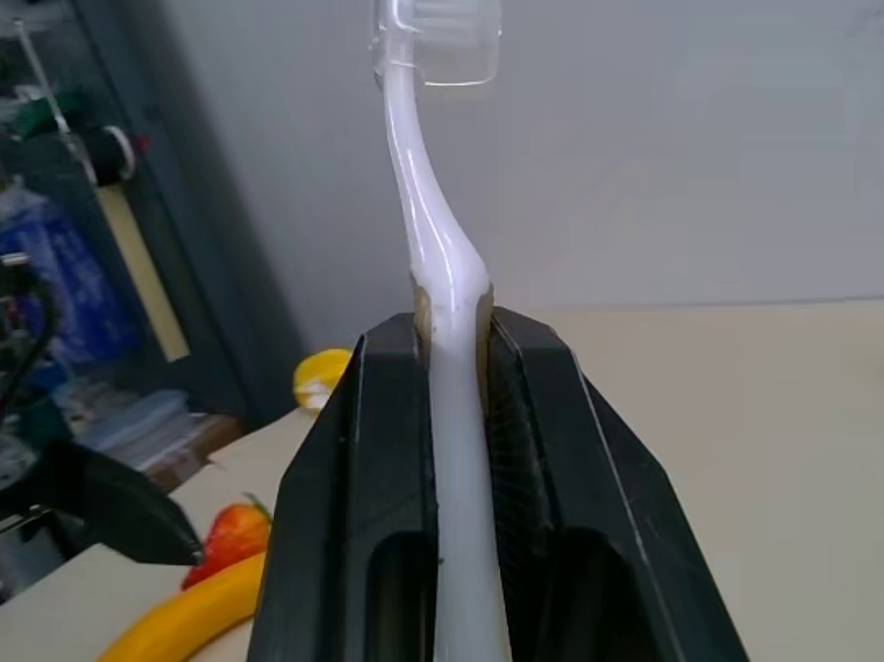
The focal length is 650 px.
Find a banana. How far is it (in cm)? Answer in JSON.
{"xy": [200, 613], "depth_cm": 38.6}
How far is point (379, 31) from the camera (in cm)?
13.6
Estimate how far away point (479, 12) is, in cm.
13.5
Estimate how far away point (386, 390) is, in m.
0.070
